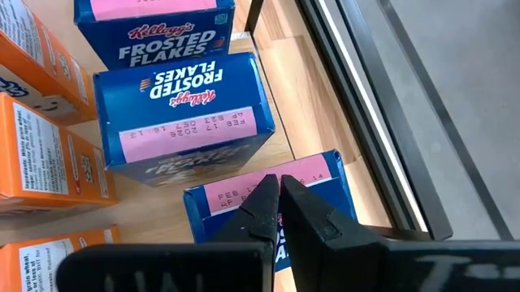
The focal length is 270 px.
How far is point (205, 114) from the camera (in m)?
0.11
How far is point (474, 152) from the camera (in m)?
1.44
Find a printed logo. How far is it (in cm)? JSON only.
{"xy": [147, 31], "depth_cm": 12.9}
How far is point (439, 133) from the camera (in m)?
1.42
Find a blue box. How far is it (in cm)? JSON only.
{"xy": [187, 122], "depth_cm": 10.8}
